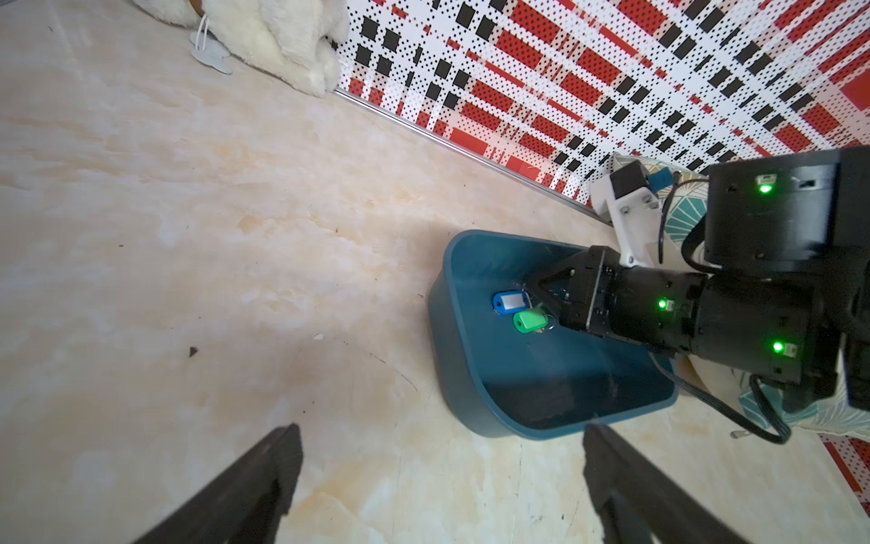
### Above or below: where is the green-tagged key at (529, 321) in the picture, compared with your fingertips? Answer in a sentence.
In the picture, the green-tagged key at (529, 321) is above the fingertips.

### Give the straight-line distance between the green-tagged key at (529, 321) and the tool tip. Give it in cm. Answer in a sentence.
The gap is 25.4cm.

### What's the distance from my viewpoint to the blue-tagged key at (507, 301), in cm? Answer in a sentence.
I'd say 32.7cm.

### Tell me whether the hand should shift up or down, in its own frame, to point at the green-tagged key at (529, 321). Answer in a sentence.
The gripper should go down.

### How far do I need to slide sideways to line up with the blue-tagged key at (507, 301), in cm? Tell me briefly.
About 7.3cm to the right.

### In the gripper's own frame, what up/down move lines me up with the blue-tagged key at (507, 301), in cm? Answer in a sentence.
Move 8.9cm down.

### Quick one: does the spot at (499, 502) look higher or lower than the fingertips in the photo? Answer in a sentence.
In the photo, the spot at (499, 502) appears lower than the fingertips.

